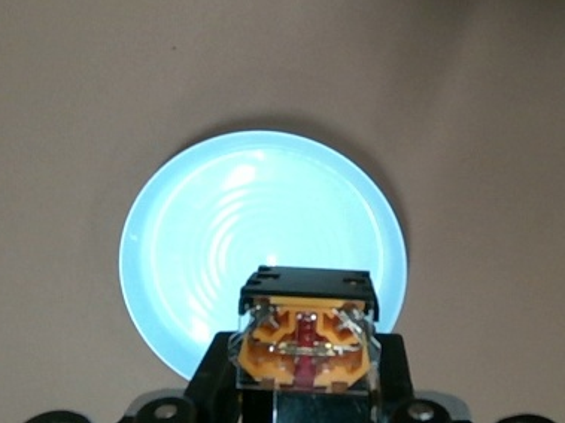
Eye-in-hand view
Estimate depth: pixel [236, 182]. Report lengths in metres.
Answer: I'd estimate 0.375 m.
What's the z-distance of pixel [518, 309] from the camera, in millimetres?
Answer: Roughly 394 mm.
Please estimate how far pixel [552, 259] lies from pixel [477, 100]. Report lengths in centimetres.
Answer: They're about 12.3 cm apart.
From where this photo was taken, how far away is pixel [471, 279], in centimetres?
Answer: Roughly 39.0 cm from the viewpoint.
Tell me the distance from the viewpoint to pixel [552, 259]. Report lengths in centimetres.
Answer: It's 38.2 cm away.
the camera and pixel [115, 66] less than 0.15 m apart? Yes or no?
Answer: No
